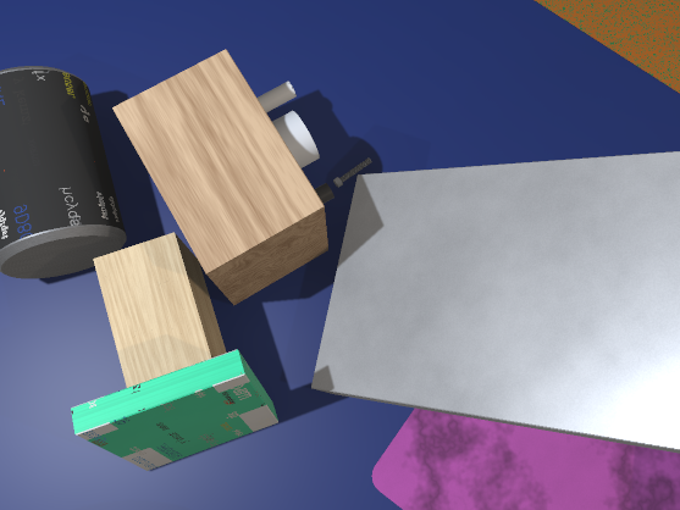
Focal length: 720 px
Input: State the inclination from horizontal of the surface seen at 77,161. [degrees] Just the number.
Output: 47
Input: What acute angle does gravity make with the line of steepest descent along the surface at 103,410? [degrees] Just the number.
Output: 78
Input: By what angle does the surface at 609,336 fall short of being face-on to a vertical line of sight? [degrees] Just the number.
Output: 38
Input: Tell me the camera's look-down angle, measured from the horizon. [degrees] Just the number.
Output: 76
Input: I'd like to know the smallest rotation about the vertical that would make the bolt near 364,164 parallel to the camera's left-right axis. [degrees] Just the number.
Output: 36
